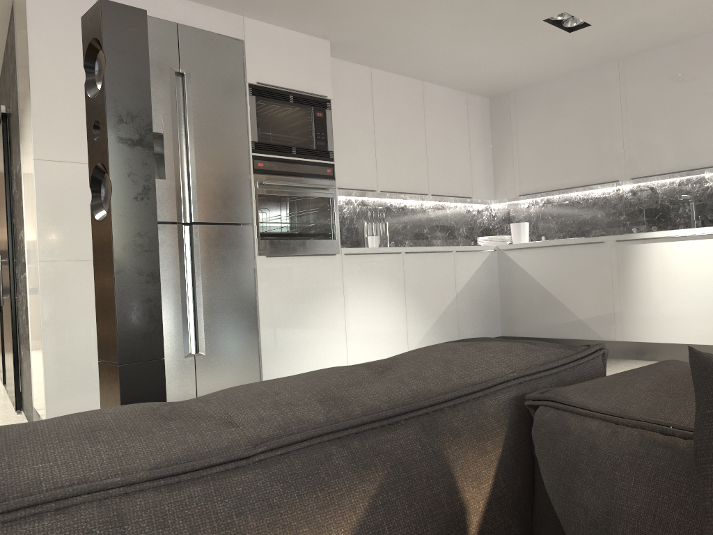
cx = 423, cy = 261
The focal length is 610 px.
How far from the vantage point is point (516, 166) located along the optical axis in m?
5.98

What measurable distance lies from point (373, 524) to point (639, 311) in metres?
4.59

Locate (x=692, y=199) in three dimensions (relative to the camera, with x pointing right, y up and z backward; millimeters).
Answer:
(2164, 498, -4933)

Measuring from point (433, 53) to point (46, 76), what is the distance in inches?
106

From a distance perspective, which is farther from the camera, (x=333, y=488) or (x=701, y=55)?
(x=701, y=55)

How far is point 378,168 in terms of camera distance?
5050mm

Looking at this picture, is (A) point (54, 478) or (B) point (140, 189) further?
(B) point (140, 189)

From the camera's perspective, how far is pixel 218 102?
3.78m

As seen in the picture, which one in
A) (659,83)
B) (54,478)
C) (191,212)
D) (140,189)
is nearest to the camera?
(54,478)

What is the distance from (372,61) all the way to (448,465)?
4.69m

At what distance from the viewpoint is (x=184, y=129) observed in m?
3.66

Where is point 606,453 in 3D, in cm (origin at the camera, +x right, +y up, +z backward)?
(17, -18, -58)

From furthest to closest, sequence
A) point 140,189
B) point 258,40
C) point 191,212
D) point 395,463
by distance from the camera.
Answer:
point 258,40 > point 191,212 > point 140,189 > point 395,463

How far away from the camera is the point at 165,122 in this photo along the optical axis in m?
3.53

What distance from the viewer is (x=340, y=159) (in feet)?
15.6

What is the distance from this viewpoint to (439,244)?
19.8ft

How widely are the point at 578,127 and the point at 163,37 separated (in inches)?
137

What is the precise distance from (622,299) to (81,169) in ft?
12.6

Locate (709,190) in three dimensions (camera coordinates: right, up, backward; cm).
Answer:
(235, 58, -505)

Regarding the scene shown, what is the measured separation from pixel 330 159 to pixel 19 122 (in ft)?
6.14

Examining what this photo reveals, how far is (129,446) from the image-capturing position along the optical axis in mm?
513

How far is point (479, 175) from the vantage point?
19.7 feet

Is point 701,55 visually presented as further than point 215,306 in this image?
Yes
